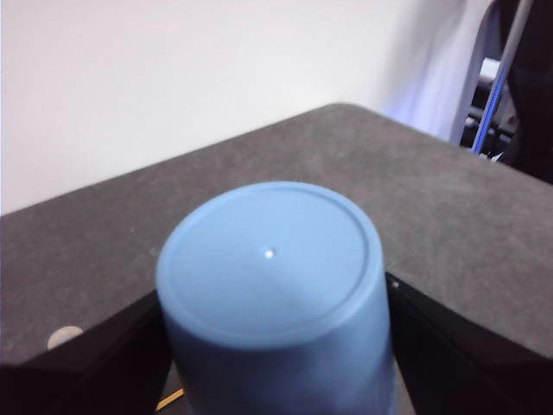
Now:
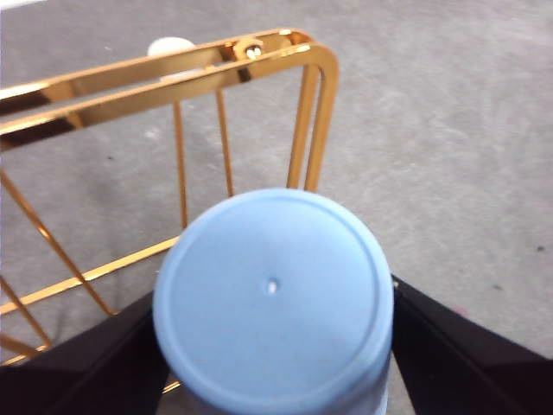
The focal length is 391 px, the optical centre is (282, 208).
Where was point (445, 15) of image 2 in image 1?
[389, 176]
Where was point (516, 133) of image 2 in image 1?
[453, 271]
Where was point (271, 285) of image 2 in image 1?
moved
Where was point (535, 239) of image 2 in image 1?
hidden
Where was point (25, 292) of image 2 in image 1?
out of view
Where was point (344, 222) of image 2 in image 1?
moved
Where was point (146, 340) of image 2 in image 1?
on the gripper
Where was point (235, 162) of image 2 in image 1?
hidden
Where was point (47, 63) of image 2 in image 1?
[85, 246]
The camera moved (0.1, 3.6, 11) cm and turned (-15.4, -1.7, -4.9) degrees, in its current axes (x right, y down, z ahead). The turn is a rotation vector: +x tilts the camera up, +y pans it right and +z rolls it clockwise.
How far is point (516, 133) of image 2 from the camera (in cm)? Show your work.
In image 1: (453, 271)
Lens distortion: small
Without the rotation = (453, 271) rotated by (15.4, 1.7, 4.9) degrees = (463, 180)
Disparity in x = 463 − 516 = -53 px
Pixels from centre = 463 − 282 = 181 px
Depth = (focal length × move right − pixels from centre × move ahead) ÷ disparity = (391 × 0.1 − 181 × 11) ÷ (-53) = (39.1 − 1991) ÷ (-53) = -1951.9 ÷ (-53) = 36.8 cm
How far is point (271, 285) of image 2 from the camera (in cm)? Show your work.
In image 1: it moved, so can't triangulate
Depth ≈ 9.2 cm
